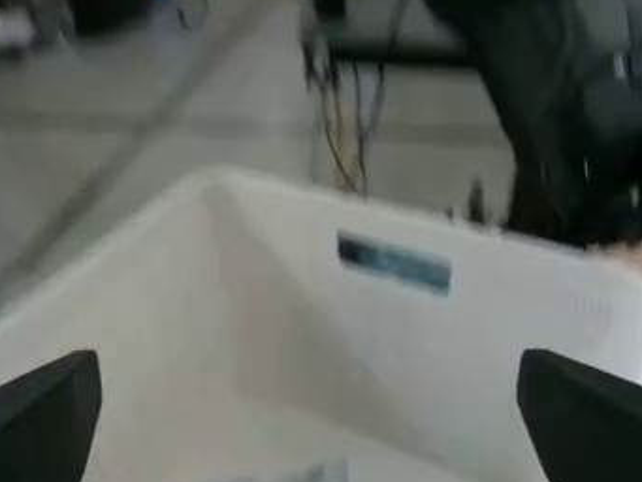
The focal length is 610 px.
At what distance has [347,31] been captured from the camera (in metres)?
0.885

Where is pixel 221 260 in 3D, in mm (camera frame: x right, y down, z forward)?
(-73, 14, 437)

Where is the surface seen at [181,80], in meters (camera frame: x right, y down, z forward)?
(-0.766, -0.878, 3.303)

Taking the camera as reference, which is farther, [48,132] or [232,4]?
[232,4]

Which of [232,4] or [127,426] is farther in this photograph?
[232,4]

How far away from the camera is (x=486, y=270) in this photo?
1.211ft

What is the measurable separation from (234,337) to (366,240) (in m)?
0.142

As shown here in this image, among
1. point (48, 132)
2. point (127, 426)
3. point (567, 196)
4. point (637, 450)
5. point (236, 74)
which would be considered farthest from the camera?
point (236, 74)

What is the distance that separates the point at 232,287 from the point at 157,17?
4032 mm

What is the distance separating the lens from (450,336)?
1.320 ft

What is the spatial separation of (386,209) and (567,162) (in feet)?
0.446

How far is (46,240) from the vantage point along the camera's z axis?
7.206 feet

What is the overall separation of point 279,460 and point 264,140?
2.380m

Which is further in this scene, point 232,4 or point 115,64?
point 232,4

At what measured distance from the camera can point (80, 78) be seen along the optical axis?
3.408 metres

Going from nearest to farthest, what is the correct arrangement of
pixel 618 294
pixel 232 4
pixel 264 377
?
pixel 618 294, pixel 264 377, pixel 232 4

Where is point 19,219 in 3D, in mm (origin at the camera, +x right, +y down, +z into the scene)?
(-1198, -88, 2314)

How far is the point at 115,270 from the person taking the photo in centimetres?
34.7

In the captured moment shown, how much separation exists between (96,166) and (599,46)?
2.481 metres

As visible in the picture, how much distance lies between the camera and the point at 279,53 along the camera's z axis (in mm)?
3498

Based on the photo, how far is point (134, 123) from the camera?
2.929 m

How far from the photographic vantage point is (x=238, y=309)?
46.1 centimetres

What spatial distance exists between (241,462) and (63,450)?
1.293 feet
